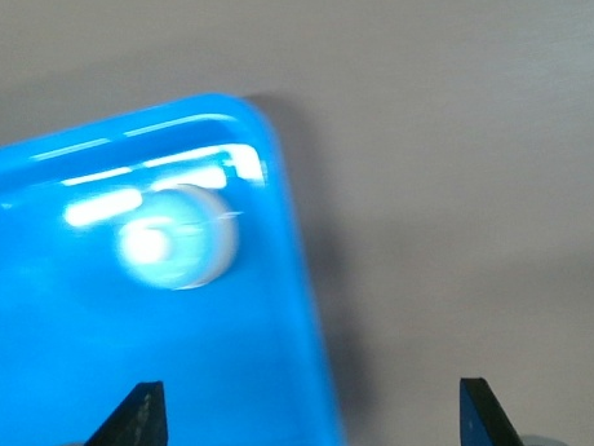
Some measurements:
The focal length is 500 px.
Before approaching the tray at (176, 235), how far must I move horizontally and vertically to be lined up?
0.080 meters left, then 0.031 meters up
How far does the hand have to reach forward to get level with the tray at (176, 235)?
approx. 0.113 meters
